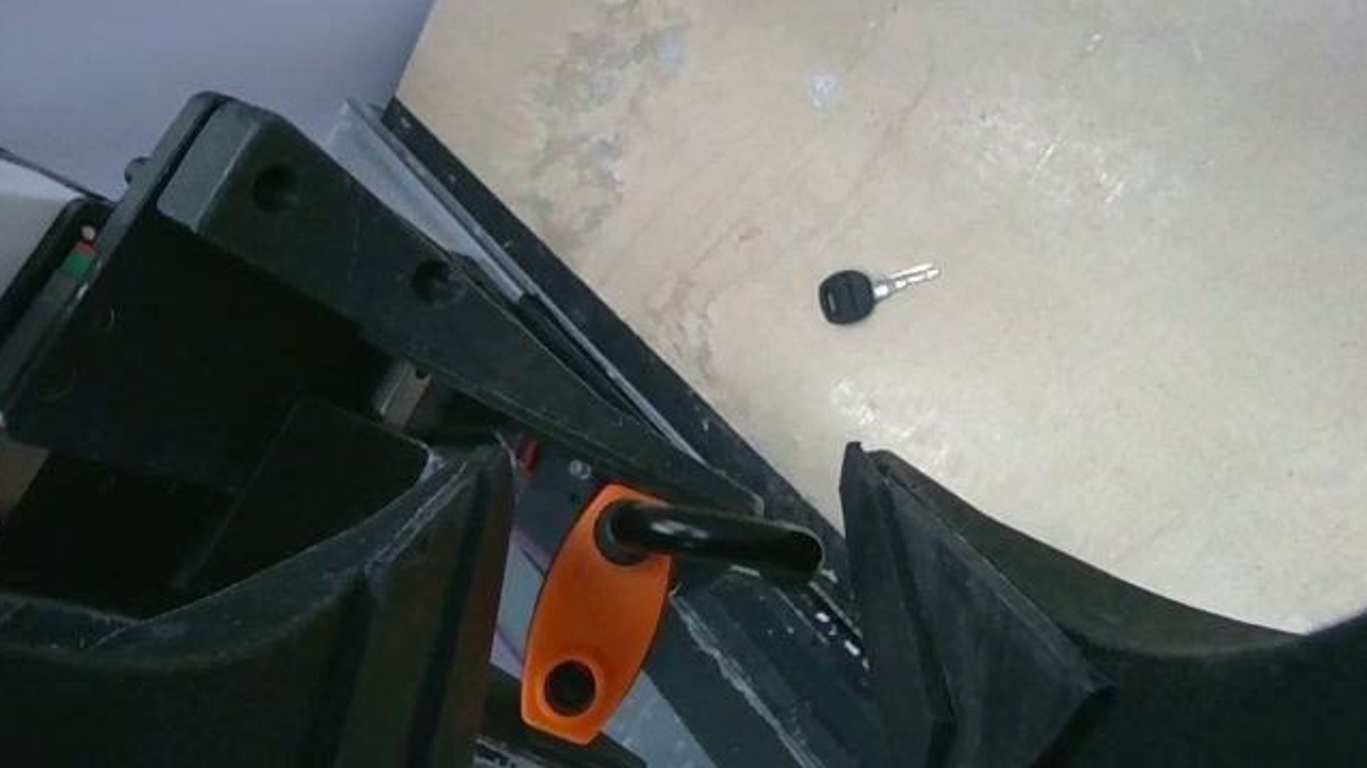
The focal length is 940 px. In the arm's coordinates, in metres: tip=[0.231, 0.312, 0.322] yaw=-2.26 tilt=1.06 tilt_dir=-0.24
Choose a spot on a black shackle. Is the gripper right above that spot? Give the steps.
Black shackle: at (719, 543)
Spot straight below the gripper: (1134, 383)
Error right in the image ~ 0.003 m
Error up in the image ~ -0.018 m
Image right, in the arm's axes = (cos(yaw), sin(yaw)) = (cos(-2.26), sin(-2.26)) = (-0.636, -0.772)
Image up, in the arm's axes = (-sin(yaw), cos(yaw)) = (0.772, -0.636)
Move = error right * image right + error up * image up = 0.003 * (-0.636, -0.772) + (-0.018) * (0.772, -0.636) = (-0.016, 0.009) m
New position = tip + move = (0.231, 0.312) + (-0.016, 0.009) = (0.215, 0.321) m
Length of the move = sqrt((-0.016)**2 + 0.009**2) = 0.018 m
Lined up (within 0.02 m)? 0.018 < 0.02, so yes
